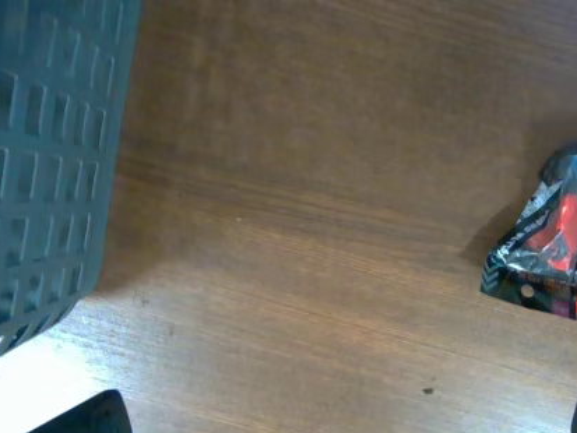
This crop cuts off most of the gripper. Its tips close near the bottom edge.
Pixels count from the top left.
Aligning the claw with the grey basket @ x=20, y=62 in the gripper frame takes 167 mm to the left and 59 mm up.
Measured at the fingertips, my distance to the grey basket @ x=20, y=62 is 248 mm.
